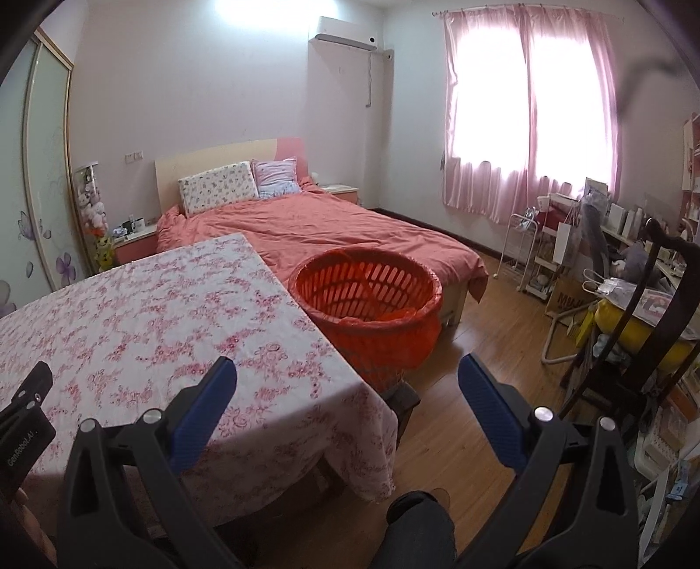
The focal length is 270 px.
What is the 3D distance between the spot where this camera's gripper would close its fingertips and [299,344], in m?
0.210

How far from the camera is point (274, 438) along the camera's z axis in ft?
0.768

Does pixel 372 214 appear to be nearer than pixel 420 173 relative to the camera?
Yes

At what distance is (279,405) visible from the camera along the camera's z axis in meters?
0.247

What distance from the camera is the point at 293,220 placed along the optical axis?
1689 mm

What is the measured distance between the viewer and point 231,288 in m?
0.437

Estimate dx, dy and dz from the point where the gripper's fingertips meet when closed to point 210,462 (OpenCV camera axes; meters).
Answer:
(-0.139, 0.141, 0.071)

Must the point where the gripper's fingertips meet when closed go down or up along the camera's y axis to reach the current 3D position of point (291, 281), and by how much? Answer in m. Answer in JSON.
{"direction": "up", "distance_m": 0.045}

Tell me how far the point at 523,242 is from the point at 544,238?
38.1 cm

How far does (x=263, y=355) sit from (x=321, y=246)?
1.020m

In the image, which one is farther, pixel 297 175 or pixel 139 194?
pixel 297 175

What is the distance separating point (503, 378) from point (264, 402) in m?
1.279

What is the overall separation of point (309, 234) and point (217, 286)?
3.473ft

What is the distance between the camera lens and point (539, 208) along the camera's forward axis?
1543 mm

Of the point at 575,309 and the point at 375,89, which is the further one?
the point at 375,89

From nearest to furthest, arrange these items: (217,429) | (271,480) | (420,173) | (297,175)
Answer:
(217,429)
(271,480)
(297,175)
(420,173)

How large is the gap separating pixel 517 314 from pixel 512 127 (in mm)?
1625

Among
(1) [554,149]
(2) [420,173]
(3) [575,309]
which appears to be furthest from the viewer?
(2) [420,173]

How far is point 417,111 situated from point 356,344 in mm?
3077

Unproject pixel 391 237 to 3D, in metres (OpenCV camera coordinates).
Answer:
(0.229, -0.258, 1.387)

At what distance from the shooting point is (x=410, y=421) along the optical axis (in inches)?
38.31

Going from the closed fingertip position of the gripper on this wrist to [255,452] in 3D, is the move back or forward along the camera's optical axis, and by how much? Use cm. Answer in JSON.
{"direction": "forward", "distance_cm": 10.1}

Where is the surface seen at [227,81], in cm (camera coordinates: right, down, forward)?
(-111.8, -189.7, 176.3)

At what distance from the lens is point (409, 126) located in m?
2.681

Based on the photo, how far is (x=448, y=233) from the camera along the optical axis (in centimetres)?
276.2

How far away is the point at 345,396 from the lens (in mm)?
269

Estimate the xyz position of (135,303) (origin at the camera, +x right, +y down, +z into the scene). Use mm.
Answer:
(-393, 33, 383)
